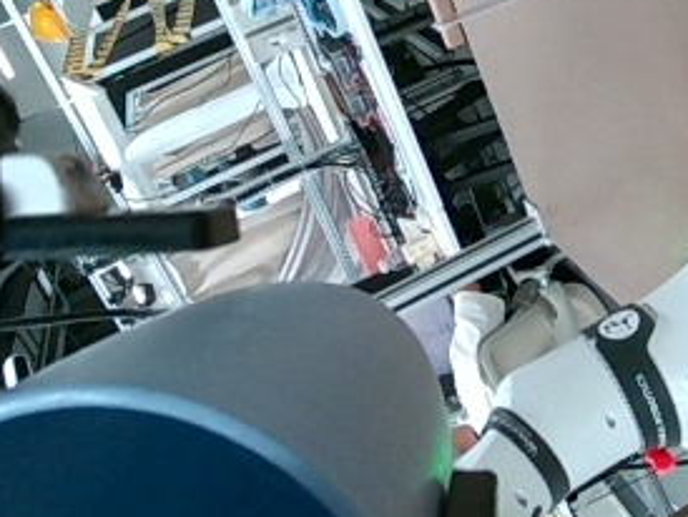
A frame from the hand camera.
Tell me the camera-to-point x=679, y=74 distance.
I'd estimate 79.7 cm.
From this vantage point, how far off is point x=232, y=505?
Looks like 20.7 cm.
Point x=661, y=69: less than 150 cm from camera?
yes
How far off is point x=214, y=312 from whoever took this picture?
About 16.9 cm.
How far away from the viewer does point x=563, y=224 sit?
Somewhere near 148.9 cm.
